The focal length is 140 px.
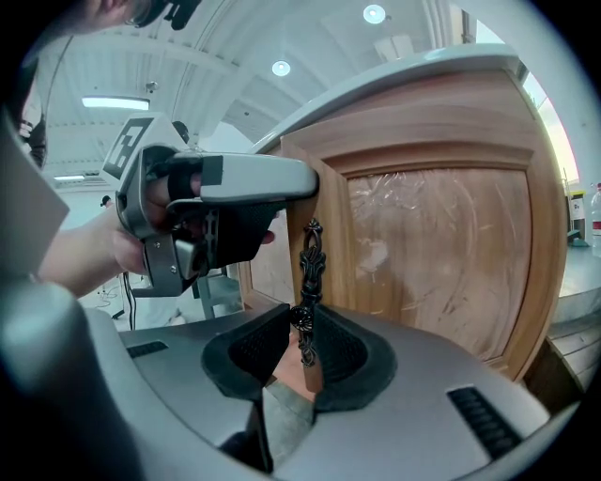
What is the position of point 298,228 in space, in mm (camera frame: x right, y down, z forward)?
(-3, -6, 116)

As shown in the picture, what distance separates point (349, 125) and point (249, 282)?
374 millimetres

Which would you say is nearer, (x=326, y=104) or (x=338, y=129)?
(x=338, y=129)

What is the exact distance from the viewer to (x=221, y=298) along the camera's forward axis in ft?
2.676

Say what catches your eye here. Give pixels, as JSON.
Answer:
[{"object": "dark ornate metal handle", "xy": [307, 272]}]

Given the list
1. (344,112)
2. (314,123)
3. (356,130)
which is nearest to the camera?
(356,130)

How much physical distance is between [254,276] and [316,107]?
0.366 metres

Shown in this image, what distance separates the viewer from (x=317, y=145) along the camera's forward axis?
11.3cm

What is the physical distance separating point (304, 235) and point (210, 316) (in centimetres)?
100.7

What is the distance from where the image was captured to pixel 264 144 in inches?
9.50

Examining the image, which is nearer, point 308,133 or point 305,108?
point 308,133

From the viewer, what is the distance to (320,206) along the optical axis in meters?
0.115

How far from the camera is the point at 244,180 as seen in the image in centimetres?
8.2

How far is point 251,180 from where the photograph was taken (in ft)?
0.272

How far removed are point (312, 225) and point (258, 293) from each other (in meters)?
0.288

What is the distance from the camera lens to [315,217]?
0.115 metres

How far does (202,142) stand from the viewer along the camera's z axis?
7.289 feet

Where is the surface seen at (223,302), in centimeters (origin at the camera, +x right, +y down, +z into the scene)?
(-52.1, 44.1, 81.7)
